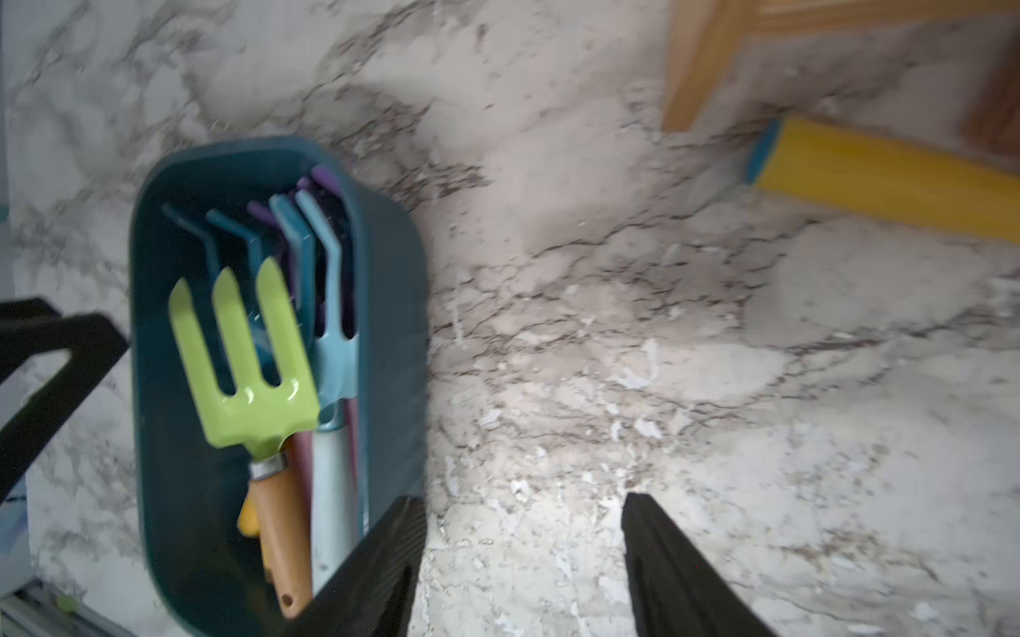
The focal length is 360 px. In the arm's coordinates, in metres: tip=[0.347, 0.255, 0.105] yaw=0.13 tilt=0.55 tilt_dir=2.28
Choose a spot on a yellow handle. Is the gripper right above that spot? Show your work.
Yellow handle: at (882, 182)
Where the gripper would land: (572, 419)
Offset right in the image ≈ 0.112 m
Offset up in the image ≈ 0.096 m
Image right, in the arm's axes = (cos(yaw), sin(yaw)) = (cos(0.13), sin(0.13)) = (0.992, 0.130)
Image up, in the arm's axes = (-sin(yaw), cos(yaw)) = (-0.130, 0.992)
Move = offset right × image right + offset up × image up = 0.112 × (0.992, 0.130) + 0.096 × (-0.130, 0.992) = (0.099, 0.110) m
Target = tip + move = (0.347, 0.255) + (0.099, 0.110) = (0.446, 0.365) m
Distance to move = √(0.099² + 0.110²) = 0.148 m
Lined up (within 0.02 m)? 0.148 ≥ 0.02, so no
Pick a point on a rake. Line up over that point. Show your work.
Rake: at (249, 358)
Where the gripper would land: (572, 419)
Offset right in the image ≈ -0.162 m
Offset up in the image ≈ 0.028 m
Image right, in the arm's axes = (cos(yaw), sin(yaw)) = (cos(0.13), sin(0.13)) = (0.992, 0.130)
Image up, in the arm's axes = (-sin(yaw), cos(yaw)) = (-0.130, 0.992)
Move = offset right × image right + offset up × image up = -0.162 × (0.992, 0.130) + 0.028 × (-0.130, 0.992) = (-0.164, 0.007) m
Target = tip + move = (0.347, 0.255) + (-0.164, 0.007) = (0.183, 0.262) m
Distance to move = √((-0.164)² + 0.007²) = 0.164 m
Already lined up (within 0.02 m)? 0.164 ≥ 0.02, so no
